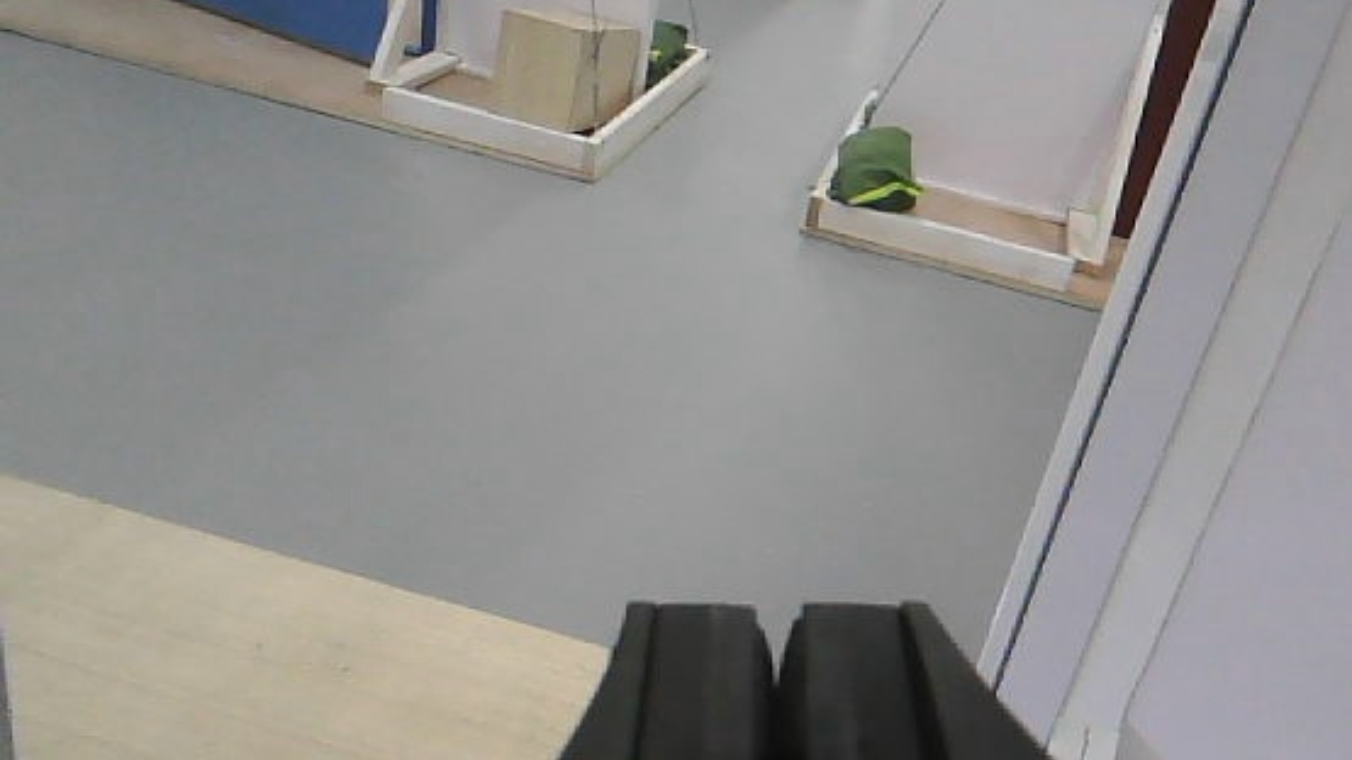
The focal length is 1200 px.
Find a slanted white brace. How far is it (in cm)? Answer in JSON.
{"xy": [393, 69], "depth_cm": 314.8}
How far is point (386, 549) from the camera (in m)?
1.555
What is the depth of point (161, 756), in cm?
119.9
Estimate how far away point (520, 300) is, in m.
2.270
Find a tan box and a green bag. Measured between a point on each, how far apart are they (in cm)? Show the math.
Tan box: pixel (549, 74), depth ≈ 288.3 cm
Green bag: pixel (873, 176), depth ≈ 285.7 cm
Gap across the image ≈ 80.9 cm
Depth gap = 288.3 - 285.7 = 2.6 cm
Straight-line distance = √(gap across the image² + depth gap²) = √(80.9² + 2.6²) = 80.9 cm
